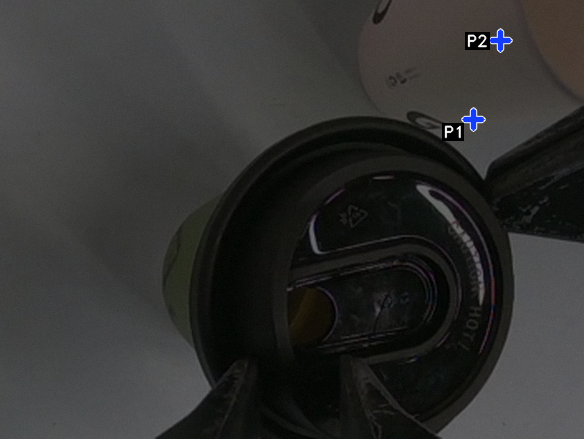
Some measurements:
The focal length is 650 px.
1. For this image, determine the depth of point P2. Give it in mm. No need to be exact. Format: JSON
{"value_mm": 203}
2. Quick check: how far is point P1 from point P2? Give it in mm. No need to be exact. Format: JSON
{"value_mm": 53}
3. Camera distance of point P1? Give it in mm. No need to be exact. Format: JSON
{"value_mm": 253}
